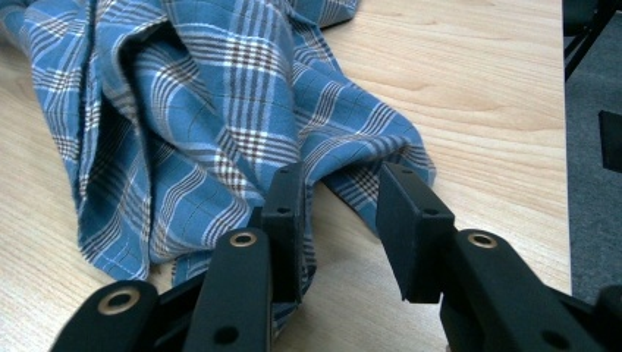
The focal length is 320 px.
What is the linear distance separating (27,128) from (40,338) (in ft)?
0.464

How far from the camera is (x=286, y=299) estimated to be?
3.09 inches

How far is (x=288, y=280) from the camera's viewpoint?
77 millimetres

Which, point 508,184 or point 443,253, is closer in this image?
point 443,253

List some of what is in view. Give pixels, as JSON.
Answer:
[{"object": "shirt", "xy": [204, 94]}]

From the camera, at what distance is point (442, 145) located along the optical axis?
19.9cm

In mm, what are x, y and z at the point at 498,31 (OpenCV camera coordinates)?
(169, -130, 285)

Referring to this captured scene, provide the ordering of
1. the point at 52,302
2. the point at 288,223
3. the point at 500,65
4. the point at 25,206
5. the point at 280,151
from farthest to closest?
the point at 500,65 → the point at 25,206 → the point at 52,302 → the point at 280,151 → the point at 288,223

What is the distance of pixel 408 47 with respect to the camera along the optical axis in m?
0.267

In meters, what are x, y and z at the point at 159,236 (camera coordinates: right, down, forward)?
(-0.065, 0.026, 0.137)

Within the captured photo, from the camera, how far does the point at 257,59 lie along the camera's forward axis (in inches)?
5.08

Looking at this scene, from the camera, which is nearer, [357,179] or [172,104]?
[172,104]

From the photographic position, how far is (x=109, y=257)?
0.141 meters

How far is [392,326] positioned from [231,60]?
0.423ft

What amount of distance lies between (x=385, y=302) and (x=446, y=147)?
107 millimetres

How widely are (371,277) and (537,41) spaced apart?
10.58 inches

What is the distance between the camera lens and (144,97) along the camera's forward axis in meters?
0.146

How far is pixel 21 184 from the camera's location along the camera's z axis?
17.8cm
